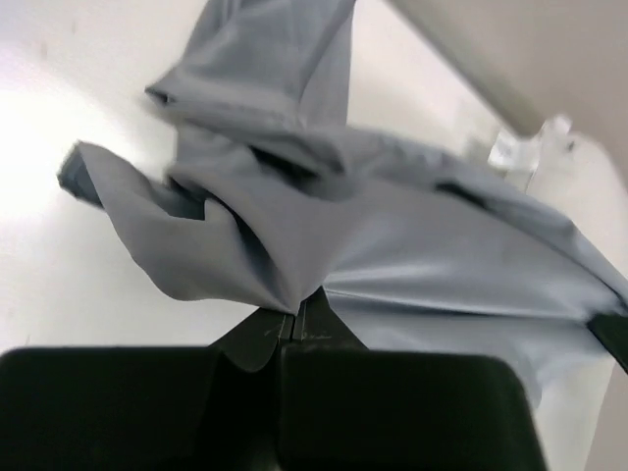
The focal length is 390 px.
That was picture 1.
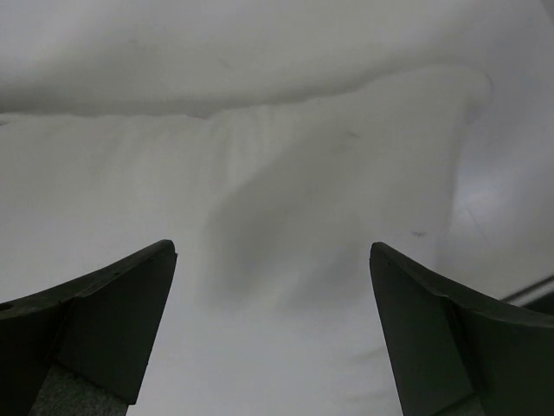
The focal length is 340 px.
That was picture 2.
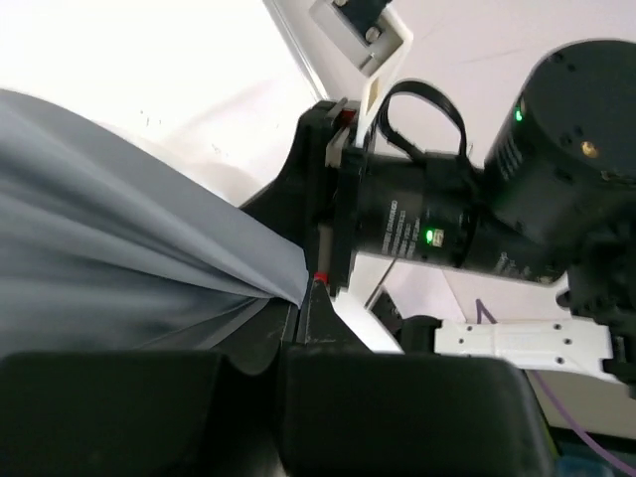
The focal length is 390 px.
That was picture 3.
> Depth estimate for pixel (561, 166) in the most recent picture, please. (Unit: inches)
roughly 5.0 inches
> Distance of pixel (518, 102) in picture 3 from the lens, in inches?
roughly 5.3 inches
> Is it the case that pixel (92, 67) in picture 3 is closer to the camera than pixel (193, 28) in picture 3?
yes
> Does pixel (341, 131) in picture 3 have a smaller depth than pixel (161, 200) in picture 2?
yes
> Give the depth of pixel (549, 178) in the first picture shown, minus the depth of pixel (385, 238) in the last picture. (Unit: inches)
13.3 inches
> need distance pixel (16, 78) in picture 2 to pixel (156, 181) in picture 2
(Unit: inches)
roughly 10.6 inches
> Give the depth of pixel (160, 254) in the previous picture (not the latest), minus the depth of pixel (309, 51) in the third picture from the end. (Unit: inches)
-12.3 inches
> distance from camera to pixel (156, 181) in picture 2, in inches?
roughly 8.7 inches
